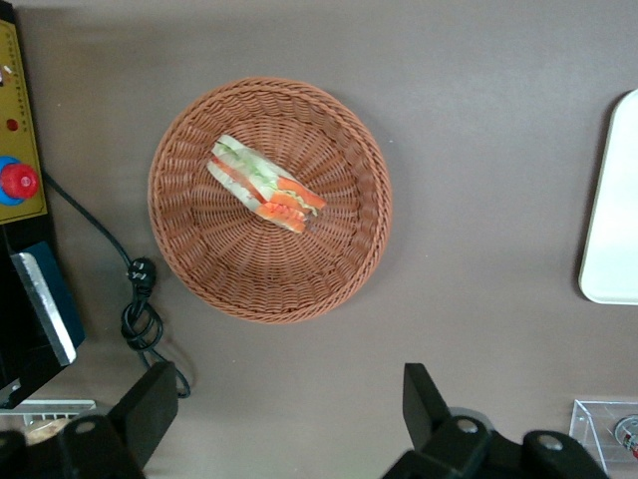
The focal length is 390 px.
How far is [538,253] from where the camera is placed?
1.652 ft

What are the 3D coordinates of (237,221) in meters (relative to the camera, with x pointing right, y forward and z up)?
(-0.110, 0.507, 0.031)

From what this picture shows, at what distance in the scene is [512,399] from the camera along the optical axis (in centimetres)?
56.1

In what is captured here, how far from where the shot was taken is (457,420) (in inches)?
4.21

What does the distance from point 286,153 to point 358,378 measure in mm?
339

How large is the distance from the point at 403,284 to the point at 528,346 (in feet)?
0.653

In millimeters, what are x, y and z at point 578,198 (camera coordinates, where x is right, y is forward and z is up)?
(323, 482, 59)

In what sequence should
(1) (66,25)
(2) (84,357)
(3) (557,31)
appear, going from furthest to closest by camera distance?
(2) (84,357) → (1) (66,25) → (3) (557,31)

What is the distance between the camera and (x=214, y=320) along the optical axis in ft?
1.850

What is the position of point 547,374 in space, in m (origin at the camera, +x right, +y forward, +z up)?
(0.322, 0.547, -0.185)

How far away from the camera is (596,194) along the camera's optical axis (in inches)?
18.81

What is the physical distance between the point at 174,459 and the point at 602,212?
2.401 feet

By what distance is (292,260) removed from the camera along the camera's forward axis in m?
0.517

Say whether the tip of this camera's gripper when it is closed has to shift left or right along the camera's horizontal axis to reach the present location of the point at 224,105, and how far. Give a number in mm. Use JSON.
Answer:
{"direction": "left", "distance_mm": 100}

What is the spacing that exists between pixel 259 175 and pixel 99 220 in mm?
291

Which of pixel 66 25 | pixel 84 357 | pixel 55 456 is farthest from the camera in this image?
pixel 84 357

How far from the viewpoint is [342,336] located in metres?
0.555

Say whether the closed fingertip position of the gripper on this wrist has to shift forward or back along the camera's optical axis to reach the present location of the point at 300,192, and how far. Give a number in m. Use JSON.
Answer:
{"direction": "forward", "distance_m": 0.256}

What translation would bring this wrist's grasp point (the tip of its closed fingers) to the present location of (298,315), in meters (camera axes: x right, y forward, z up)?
(-0.017, 0.328, -0.038)

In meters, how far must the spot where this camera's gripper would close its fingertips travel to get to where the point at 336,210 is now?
0.347

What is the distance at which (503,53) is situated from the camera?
0.448 meters

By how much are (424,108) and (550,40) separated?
0.157 meters

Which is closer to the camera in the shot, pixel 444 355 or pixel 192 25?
pixel 192 25

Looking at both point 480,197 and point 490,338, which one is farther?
point 490,338

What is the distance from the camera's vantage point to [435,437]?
101 millimetres

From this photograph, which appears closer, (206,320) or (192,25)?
(192,25)

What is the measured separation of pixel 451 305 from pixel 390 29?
14.14 inches
